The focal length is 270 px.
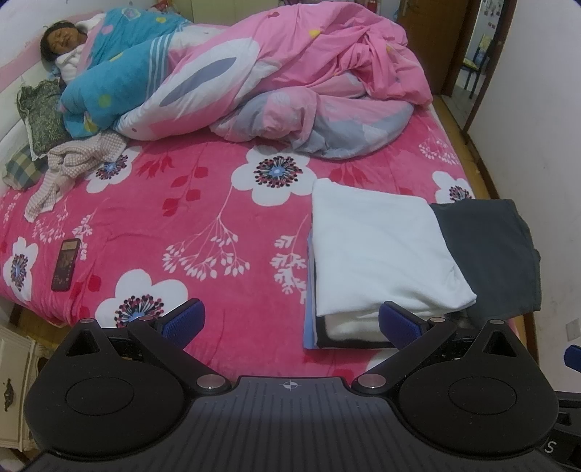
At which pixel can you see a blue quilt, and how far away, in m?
(120, 80), 0.659 m

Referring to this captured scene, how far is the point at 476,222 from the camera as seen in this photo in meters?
0.472

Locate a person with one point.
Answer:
(62,36)

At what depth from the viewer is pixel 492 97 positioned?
1.290 meters

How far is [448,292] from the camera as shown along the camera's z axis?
0.383 meters

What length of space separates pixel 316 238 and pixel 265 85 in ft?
1.824

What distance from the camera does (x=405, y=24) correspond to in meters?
1.458

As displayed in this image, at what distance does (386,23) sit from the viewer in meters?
0.869

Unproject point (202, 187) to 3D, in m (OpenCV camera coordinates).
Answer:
(-0.244, -0.155, 0.724)

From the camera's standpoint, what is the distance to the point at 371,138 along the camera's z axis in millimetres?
764

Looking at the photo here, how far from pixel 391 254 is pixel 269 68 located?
2.082ft

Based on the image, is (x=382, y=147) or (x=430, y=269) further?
(x=382, y=147)

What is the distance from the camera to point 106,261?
23.00 inches

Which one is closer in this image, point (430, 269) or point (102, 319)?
point (430, 269)

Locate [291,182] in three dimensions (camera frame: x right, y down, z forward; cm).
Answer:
(0.0, -16.4, 73.1)

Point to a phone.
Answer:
(65,263)

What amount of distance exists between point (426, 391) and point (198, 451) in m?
0.055

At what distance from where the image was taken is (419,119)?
93.5 centimetres

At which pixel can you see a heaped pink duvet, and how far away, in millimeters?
[309, 80], 769 millimeters

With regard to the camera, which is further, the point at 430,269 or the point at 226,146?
the point at 226,146

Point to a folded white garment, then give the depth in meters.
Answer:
[378, 251], 0.416 meters

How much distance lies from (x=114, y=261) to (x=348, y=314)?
0.567m

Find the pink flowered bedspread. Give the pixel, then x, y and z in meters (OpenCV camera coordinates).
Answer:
(182, 203), at (-0.291, -0.105, 0.691)
